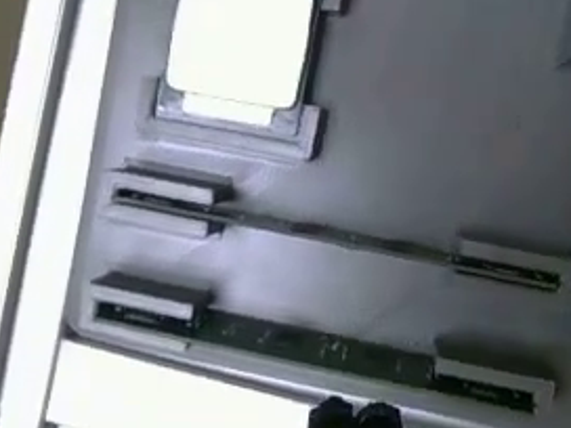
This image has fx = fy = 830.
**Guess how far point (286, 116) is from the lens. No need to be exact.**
Its depth is about 256 mm.

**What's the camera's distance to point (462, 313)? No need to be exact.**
Roughly 263 mm from the viewpoint.

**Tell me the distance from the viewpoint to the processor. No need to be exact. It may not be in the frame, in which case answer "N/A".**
254 mm or so.

